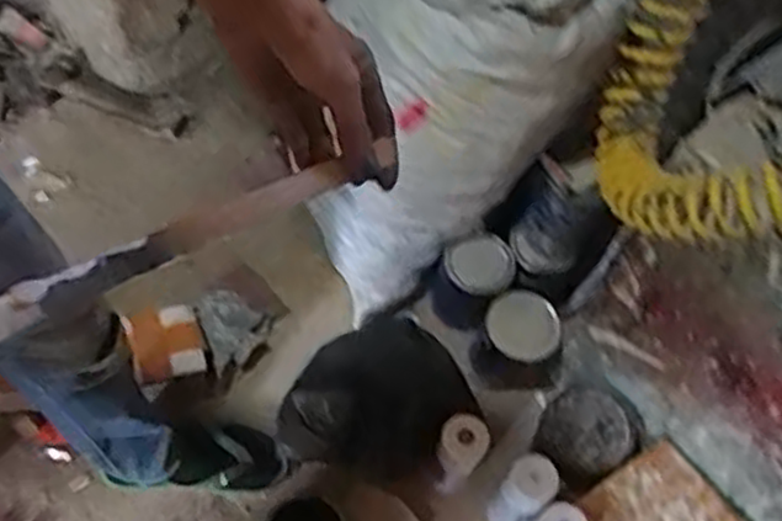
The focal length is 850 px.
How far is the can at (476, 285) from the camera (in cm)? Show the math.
Opposite edges: (500, 238), (439, 318)
Physical size ≈ 15.5 cm
Size in pixels = √((500 - 439)² + (318 - 238)²) = 101 px
Distance from the camera = focal length × physical size / size in pixels = 850 × 15.5 / 101 = 130.4 cm
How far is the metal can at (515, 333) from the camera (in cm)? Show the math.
Opposite edges: (515, 289), (515, 389)
Physical size ≈ 14.8 cm
Size in pixels = 389 - 289 = 100 px
Distance from the camera = focal length × physical size / size in pixels = 850 × 14.8 / 100 = 125.8 cm
